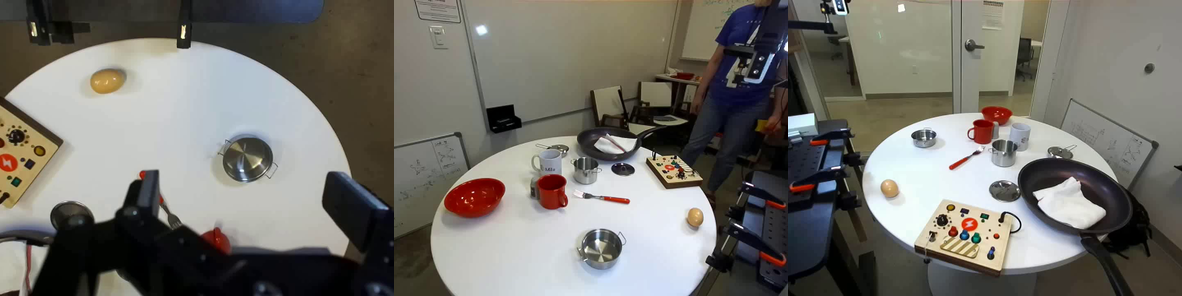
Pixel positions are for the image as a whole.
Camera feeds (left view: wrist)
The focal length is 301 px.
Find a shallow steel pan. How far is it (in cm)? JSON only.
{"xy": [248, 159], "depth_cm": 61.3}
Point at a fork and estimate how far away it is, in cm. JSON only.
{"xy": [172, 217], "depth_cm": 69.1}
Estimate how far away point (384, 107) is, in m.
1.37
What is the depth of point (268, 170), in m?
0.65
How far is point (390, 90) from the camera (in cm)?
134.1
